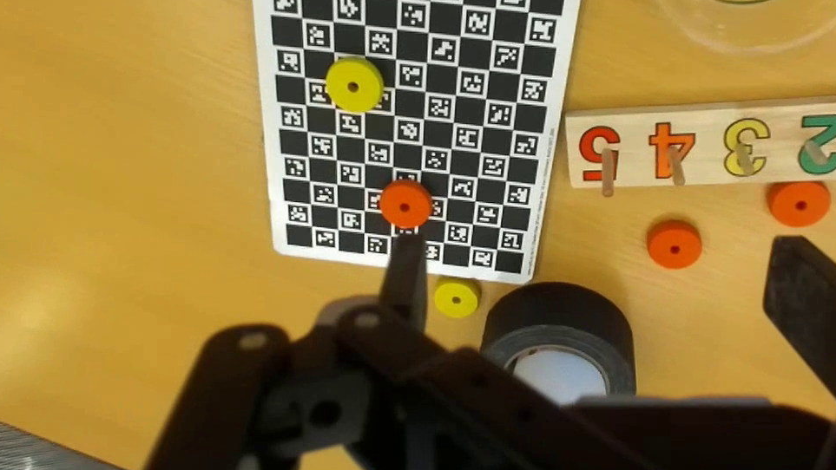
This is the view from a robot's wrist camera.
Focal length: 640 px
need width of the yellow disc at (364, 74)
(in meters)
0.038 meters or so.
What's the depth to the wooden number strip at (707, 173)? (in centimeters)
Looks like 41.2 centimeters.
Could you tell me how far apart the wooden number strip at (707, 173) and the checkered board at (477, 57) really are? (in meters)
Straight line: 0.166 meters.
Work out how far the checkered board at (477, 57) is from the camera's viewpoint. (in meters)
I'd say 0.399 meters.
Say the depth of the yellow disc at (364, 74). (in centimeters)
40.1 centimeters or so.
